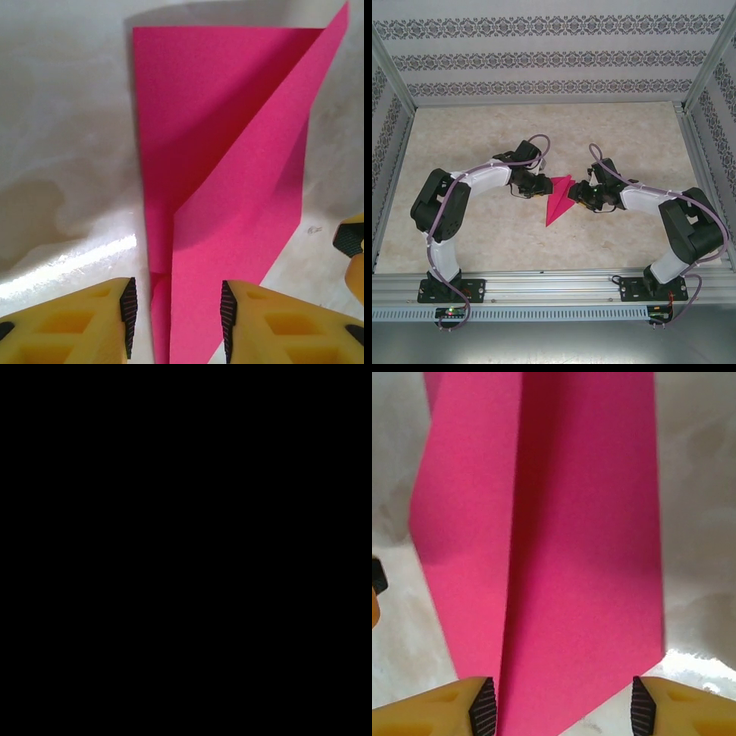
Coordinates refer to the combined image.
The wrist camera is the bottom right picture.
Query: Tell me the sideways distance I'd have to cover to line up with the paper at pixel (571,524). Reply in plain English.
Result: In the left-right direction, the paper at pixel (571,524) is displaced from the claw by 0.3 centimeters to the right.
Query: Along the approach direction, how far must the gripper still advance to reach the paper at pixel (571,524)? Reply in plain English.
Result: In the gripper's forward direction, the gap from the tips to the paper at pixel (571,524) measures 4.4 centimeters.
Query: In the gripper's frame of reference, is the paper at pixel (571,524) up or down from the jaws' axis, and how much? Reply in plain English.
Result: In end-effector coordinates, the vertical delta from the gripper's pointing axis to the paper at pixel (571,524) is 2.6 centimeters up.
